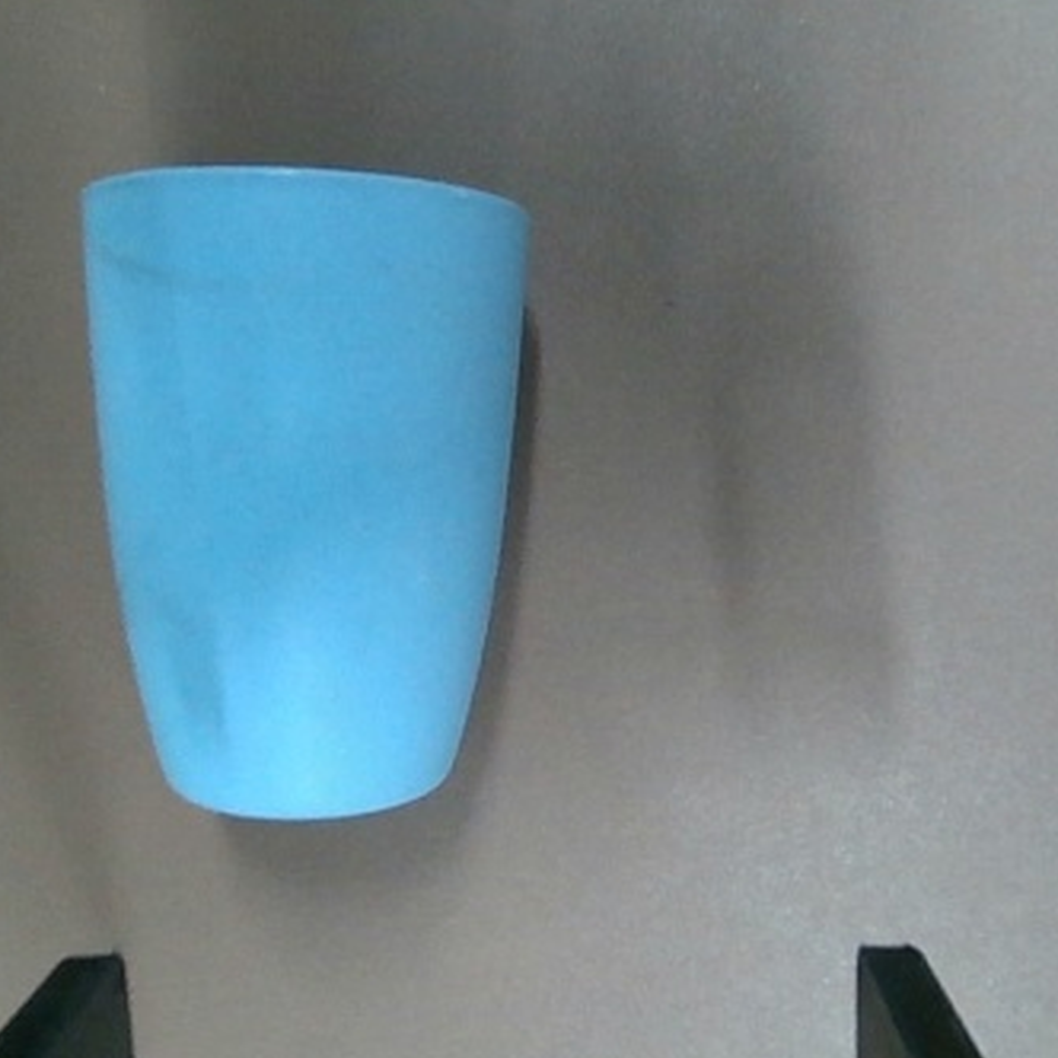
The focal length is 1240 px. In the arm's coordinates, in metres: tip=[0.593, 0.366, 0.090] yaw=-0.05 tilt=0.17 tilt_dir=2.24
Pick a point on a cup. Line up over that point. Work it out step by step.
Cup: pixel (304, 517)
Going straight down, the gripper lands at: (572, 818)
Offset right in the picture ≈ -0.036 m
Offset up in the picture ≈ 0.061 m
Picture right, in the arm's axes = (cos(yaw), sin(yaw)) = (cos(-0.05), sin(-0.05)) = (0.999, -0.050)
Picture up, in the arm's axes = (-sin(yaw), cos(yaw)) = (0.050, 0.999)
Move = offset right × picture right + offset up × picture up = -0.036 × (0.999, -0.050) + 0.061 × (0.050, 0.999) = (-0.033, 0.063) m
New position = tip + move = (0.593, 0.366) + (-0.033, 0.063) = (0.560, 0.429) m
Distance to move = √((-0.033)² + 0.063²) = 0.071 m
Lined up already (within 0.02 m)? 0.071 ≥ 0.02, so no
